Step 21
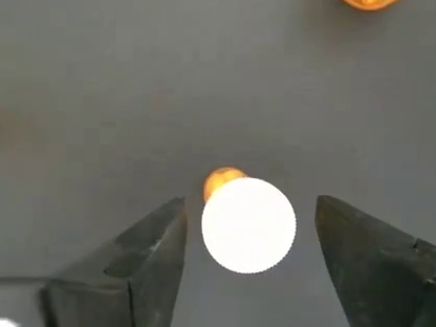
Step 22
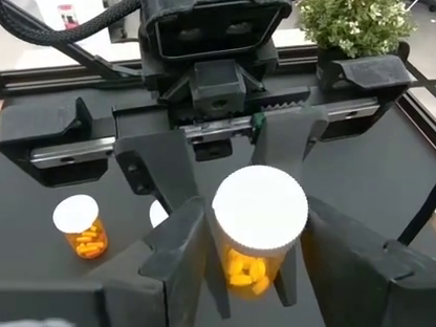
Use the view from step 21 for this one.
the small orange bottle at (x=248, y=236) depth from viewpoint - 3.6 inches
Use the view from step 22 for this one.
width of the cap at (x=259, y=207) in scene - 1.0 inches
